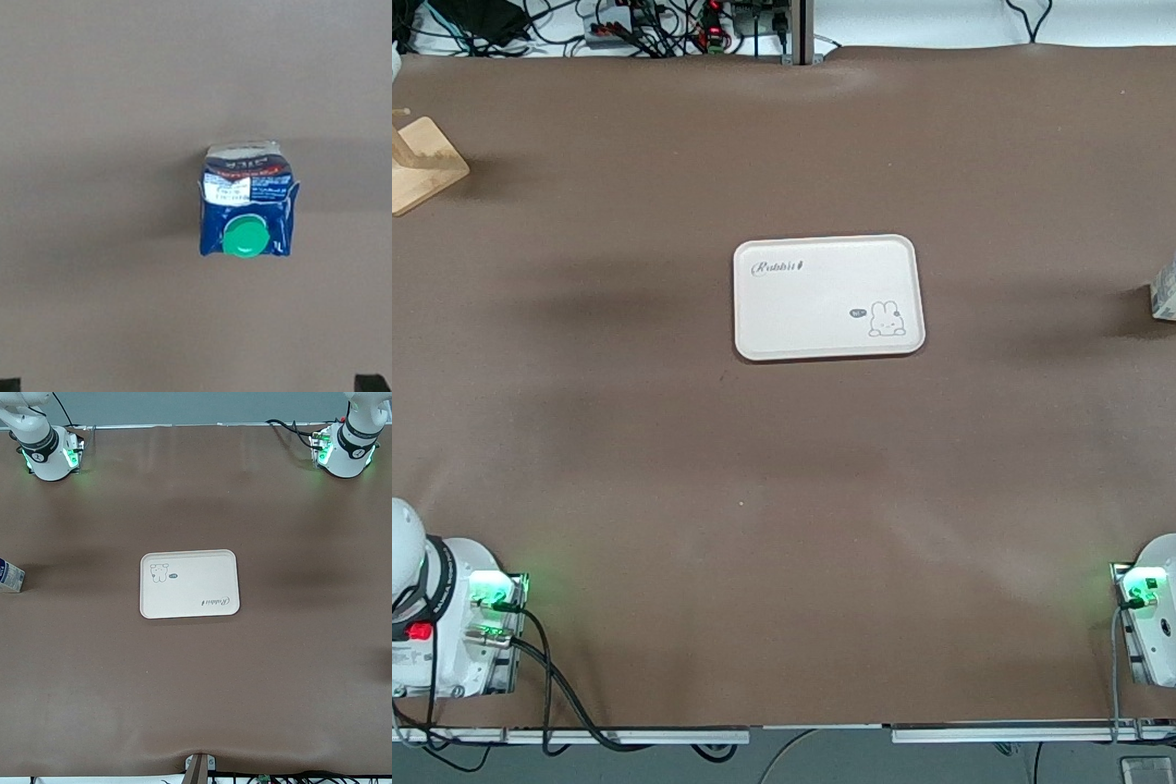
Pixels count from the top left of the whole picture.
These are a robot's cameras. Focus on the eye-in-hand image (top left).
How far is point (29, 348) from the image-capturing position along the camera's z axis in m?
0.694

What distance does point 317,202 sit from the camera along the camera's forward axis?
611mm

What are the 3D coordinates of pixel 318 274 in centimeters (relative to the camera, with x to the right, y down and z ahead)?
(13.9, 8.9, 63.2)

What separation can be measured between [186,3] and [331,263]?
0.322 meters

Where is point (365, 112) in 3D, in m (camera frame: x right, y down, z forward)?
(0.178, -0.088, 0.581)

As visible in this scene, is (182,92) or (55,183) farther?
(55,183)

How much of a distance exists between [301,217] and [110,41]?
0.277 metres

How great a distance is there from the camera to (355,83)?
57.4 cm

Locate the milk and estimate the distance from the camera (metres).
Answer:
(247, 212), 0.409 metres

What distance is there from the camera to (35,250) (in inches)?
25.93

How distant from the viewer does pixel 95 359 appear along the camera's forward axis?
689 millimetres

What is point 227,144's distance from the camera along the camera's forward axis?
602 mm

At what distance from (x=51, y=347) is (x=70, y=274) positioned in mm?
99

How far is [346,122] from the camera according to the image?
1.920 ft

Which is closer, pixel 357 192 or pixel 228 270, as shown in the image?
pixel 357 192

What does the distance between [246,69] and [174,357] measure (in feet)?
1.142

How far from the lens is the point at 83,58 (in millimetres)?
596
